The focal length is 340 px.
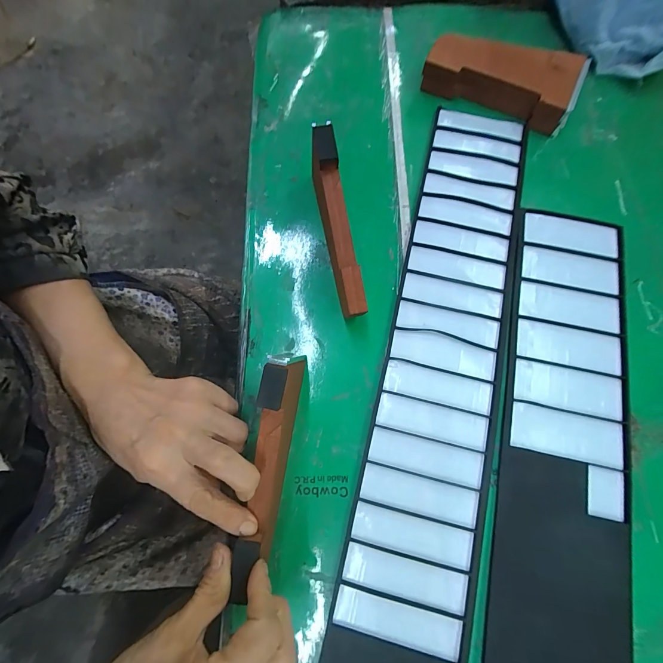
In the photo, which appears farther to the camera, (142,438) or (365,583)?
(365,583)

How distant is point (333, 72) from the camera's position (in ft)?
1.26

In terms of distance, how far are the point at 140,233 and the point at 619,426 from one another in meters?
1.27

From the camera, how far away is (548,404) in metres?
0.28

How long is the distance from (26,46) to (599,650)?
2.16 metres

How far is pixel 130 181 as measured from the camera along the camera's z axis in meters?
1.14

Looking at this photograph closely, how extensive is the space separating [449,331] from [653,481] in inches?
7.57

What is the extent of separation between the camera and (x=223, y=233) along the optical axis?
1.09 meters

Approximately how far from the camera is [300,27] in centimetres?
40.0

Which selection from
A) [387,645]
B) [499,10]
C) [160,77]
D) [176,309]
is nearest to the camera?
[387,645]

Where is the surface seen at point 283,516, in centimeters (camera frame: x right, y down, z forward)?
(-3.7, 14.4, 26.1)

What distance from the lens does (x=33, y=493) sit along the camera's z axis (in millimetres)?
176

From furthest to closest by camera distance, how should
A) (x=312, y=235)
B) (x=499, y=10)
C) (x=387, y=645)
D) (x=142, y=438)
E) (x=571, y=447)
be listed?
(x=499, y=10), (x=312, y=235), (x=571, y=447), (x=387, y=645), (x=142, y=438)

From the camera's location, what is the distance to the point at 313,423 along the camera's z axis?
11.06 inches

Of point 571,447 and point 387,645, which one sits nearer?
point 387,645

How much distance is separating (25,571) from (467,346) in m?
0.35

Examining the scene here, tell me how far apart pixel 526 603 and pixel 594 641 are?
0.162 ft

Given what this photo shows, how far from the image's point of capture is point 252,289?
1.027ft

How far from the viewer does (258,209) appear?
33.3cm

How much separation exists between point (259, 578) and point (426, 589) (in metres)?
0.13

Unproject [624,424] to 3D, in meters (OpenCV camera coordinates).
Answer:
(0.236, 0.075, 0.271)

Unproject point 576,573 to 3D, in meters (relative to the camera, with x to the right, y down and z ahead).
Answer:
(0.178, 0.176, 0.244)

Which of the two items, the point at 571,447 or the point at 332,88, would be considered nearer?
the point at 571,447
